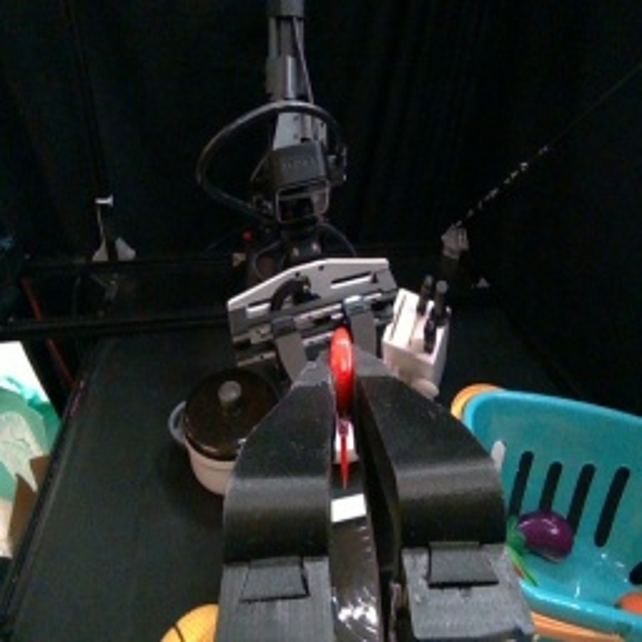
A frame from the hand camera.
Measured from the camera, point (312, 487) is 2.9 inches away.
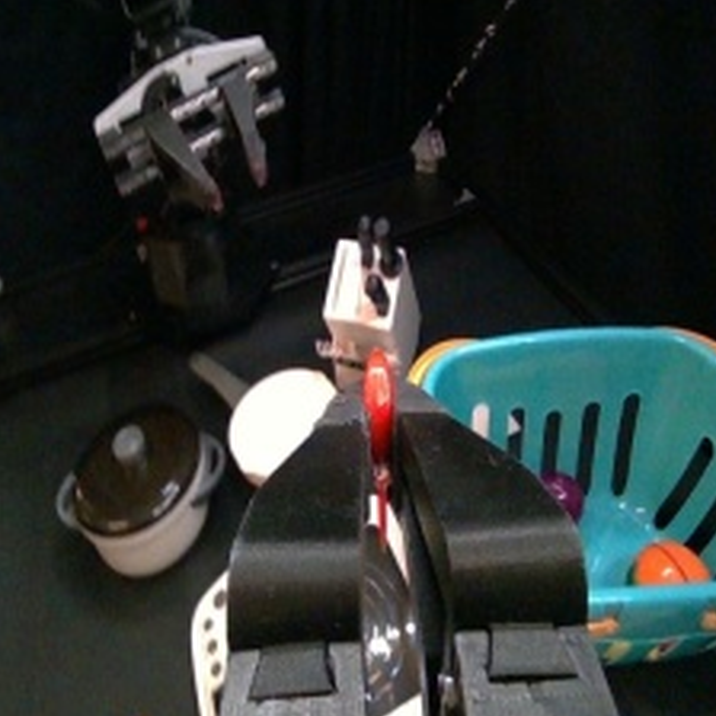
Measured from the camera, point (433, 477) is 3.6 inches away.
